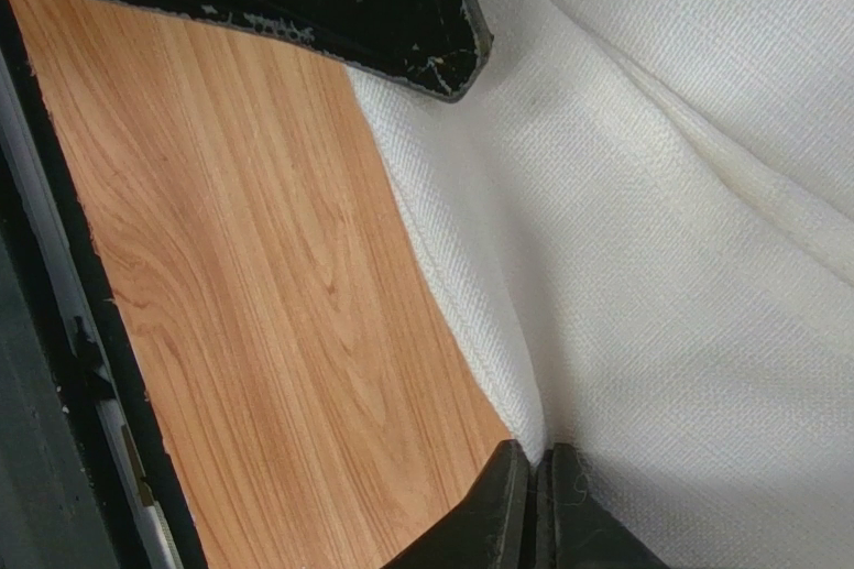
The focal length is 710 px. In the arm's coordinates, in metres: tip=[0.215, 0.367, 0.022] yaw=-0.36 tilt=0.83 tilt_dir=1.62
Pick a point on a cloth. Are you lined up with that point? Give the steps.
Cloth: at (827, 229)
Going straight down, the gripper lands at: (538, 453)
Error right in the picture ≈ 0.056 m
Error up in the picture ≈ 0.045 m
Picture right, in the arm's axes = (cos(yaw), sin(yaw)) = (cos(-0.36), sin(-0.36)) = (0.936, -0.352)
Picture up, in the arm's axes = (-sin(yaw), cos(yaw)) = (0.352, 0.936)
Move = error right × picture right + error up × picture up = 0.056 × (0.936, -0.352) + 0.045 × (0.352, 0.936) = (0.068, 0.022) m
Target = tip + move = (0.215, 0.367) + (0.068, 0.022) = (0.283, 0.389) m
Distance to move = √(0.068² + 0.022²) = 0.071 m
Lined up (within 0.02 m)? 0.071 ≥ 0.02, so no
